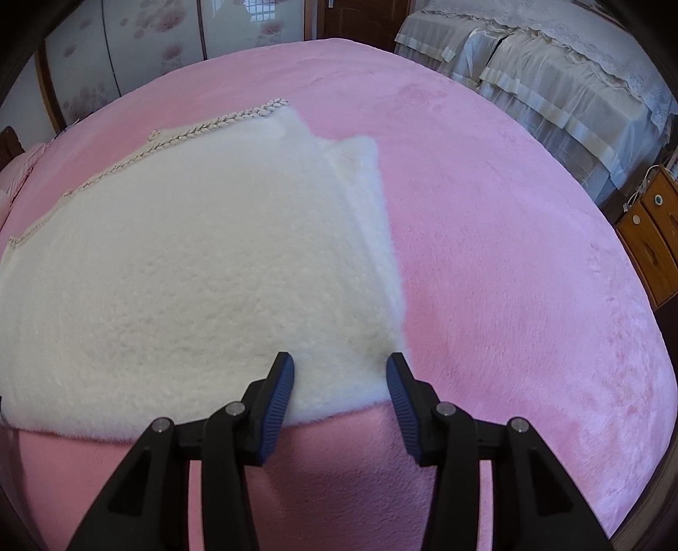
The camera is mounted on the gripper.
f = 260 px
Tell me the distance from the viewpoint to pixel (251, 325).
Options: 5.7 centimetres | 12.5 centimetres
12.5 centimetres
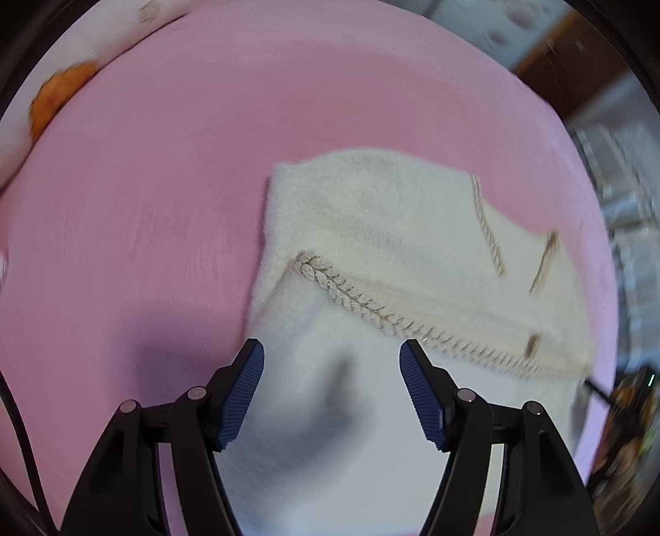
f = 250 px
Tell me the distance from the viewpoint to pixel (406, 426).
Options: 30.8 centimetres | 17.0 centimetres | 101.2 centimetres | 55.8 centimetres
17.0 centimetres
